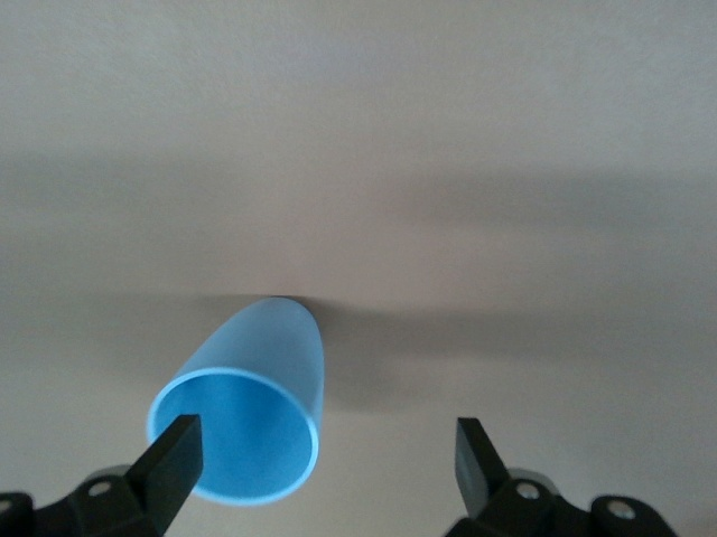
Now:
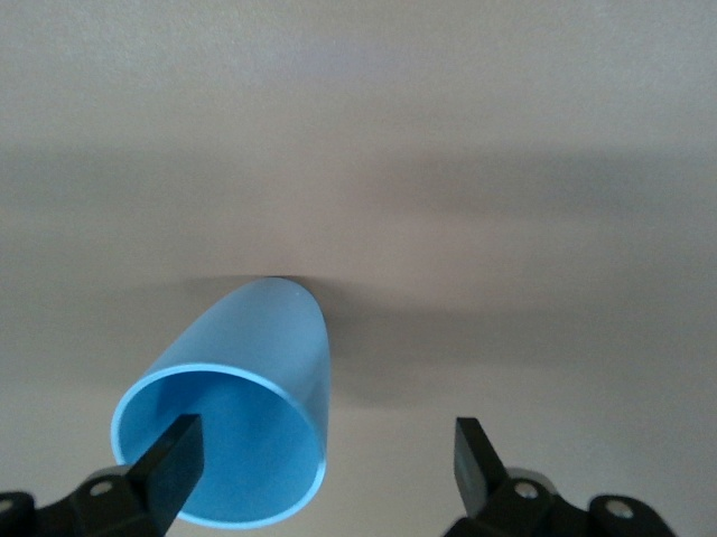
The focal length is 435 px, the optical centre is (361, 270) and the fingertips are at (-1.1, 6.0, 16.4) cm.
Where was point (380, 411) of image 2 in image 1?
[372, 414]
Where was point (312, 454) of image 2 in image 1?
[308, 443]
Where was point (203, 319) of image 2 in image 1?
[220, 330]
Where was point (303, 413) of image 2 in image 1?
[300, 407]
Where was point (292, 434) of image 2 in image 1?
[292, 426]
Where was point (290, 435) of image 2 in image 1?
[290, 427]
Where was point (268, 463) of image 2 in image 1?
[271, 451]
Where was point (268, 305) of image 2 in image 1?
[272, 321]
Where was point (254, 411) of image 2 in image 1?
[259, 407]
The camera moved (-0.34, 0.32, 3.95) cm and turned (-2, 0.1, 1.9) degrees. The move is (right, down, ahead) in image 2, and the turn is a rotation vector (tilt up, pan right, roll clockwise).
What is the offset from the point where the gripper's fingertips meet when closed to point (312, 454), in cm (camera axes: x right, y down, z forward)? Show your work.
In image 1: (308, 443)
Lens distortion: small
Corrected for the turn = (308, 443) rotated by (2, -0.1, -1.9) degrees = (313, 427)
Shift in y = 427 - 454 = -27 px
Pixels from centre = 427 - 270 = 157 px
Depth = (focal length * move down - pixels from centre * move ahead) / shift = (435 * 0.32 - 157 * 3.95) / (-27) = (139.2 - 620.15) / (-27) = -480.95 / (-27) = 17.8 cm
Right of the camera = (x - centre x) * depth / focal length = (312 - 361) * 17.8 / 435 = -2.0 cm
Down from the camera = (y - centre y) * depth / focal length = (454 - 270) * 17.8 / 435 = 7.5 cm
Offset = (right, down, depth) - fingertips = (-2.0, 7.5, 17.8) - (-1.1, 6.0, 16.4) = (-0.9, 1.5, 1.4) cm
Would closing now pinch that exact spot? maybe
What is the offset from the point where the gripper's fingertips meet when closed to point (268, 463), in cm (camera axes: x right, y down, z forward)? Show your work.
In image 1: (271, 451)
Lens distortion: small
Corrected for the turn = (271, 451) rotated by (2, -0.1, -1.9) degrees = (277, 436)
Shift in y = 436 - 463 = -27 px
Pixels from centre = 436 - 270 = 166 px
Depth = (focal length * move down - pixels from centre * move ahead) / shift = (435 * 0.32 - 166 * 3.95) / (-27) = (139.2 - 655.7) / (-27) = -516.5 / (-27) = 19.1 cm
Right of the camera = (x - centre x) * depth / focal length = (268 - 361) * 19.1 / 435 = -4.1 cm
Down from the camera = (y - centre y) * depth / focal length = (463 - 270) * 19.1 / 435 = 8.5 cm
Offset = (right, down, depth) - fingertips = (-4.1, 8.5, 19.1) - (-1.1, 6.0, 16.4) = (-3.0, 2.5, 2.7) cm
Would closing now pinch that exact spot? no
